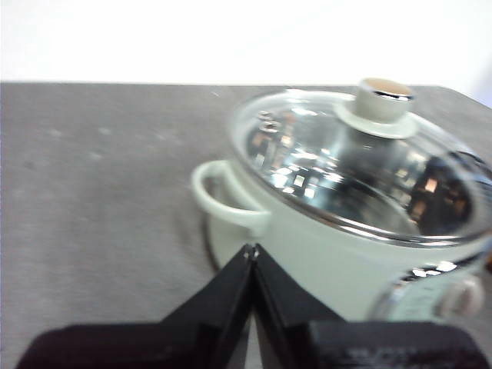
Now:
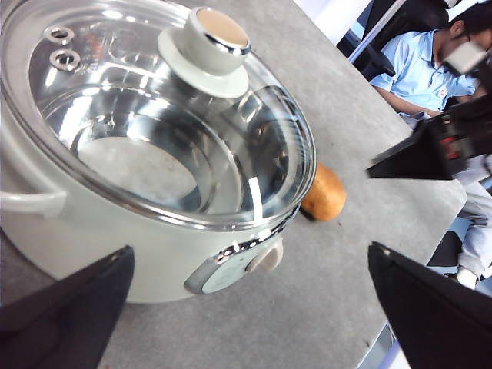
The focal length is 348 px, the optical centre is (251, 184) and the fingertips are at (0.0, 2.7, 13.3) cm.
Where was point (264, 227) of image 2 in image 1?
[450, 251]
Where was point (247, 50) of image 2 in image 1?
[413, 98]
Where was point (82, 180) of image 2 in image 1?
[284, 200]
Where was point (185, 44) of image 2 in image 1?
[357, 106]
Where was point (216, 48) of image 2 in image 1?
[384, 98]
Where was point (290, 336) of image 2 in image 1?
out of view
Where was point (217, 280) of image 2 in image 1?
[401, 312]
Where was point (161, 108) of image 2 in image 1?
[335, 181]
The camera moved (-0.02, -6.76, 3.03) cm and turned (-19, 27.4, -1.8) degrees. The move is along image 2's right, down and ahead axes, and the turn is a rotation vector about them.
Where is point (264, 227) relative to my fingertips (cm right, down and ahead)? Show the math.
Same point in image 1: (450, 251)
Lens distortion: small
Corrected for the turn = (450, 251) rotated by (19, -27.4, 1.8) degrees = (263, 134)
Disparity in y = 134 - 227 = -93 px
Pixels from centre = 134 - 184 = -50 px
Depth = (focal length * move down - pixels from centre * move ahead) / disparity = (348 * (-6.76) - (-50) * 3.03) / (-93) = (-2352.48 - (-151.5)) / (-93) = -2200.98 / (-93) = 23.7 cm
Right of the camera = (x - centre x) * depth / focal length = (264 - 251) * 23.7 / 348 = 0.9 cm
Down from the camera = (y - centre y) * depth / focal length = (227 - 184) * 23.7 / 348 = 2.9 cm
From the fingertips = (right, down, depth) - fingertips = (0.9, 2.9, 23.7) - (0.0, 2.7, 13.3) = (0.9, 0.2, 10.4) cm
Would the fingertips close on that exact spot? no
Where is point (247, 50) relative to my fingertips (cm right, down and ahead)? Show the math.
Same point in image 1: (413, 98)
Lens distortion: small
Corrected for the turn = (413, 98) rotated by (19, -27.4, 1.8) degrees = (249, -22)
Disparity in y = -22 - 50 = -72 px
Pixels from centre = -22 - 184 = -206 px
Depth = (focal length * move down - pixels from centre * move ahead) / disparity = (348 * (-6.76) - (-206) * 3.03) / (-72) = (-2352.48 - (-624.18)) / (-72) = -1728.3 / (-72) = 24.0 cm
Right of the camera = (x - centre x) * depth / focal length = (247 - 251) * 24.0 / 348 = -0.3 cm
Down from the camera = (y - centre y) * depth / focal length = (50 - 184) * 24.0 / 348 = -9.2 cm
From the fingertips = (right, down, depth) - fingertips = (-0.3, -9.2, 24.0) - (0.0, 2.7, 13.3) = (-0.3, -11.9, 10.7) cm
Would the fingertips close on that exact spot? no
